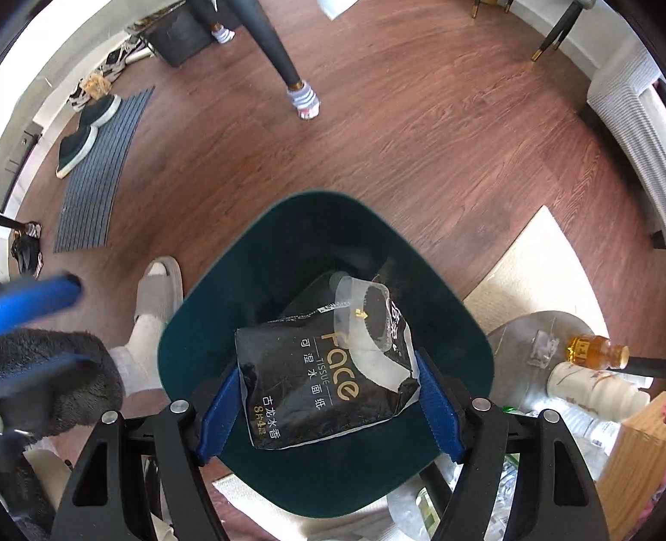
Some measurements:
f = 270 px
The dark green trash bin at (253, 258) is how far from the camera? approximately 21.3cm
What's the depth to the rug at (533, 267)? approximately 43.1cm
How far from the camera would you say the spot at (216, 471) is? approximately 41.9cm
Depth-wise, how much farther is the spot at (134, 144) than the black tissue pack at (326, 374)? approximately 44.5cm
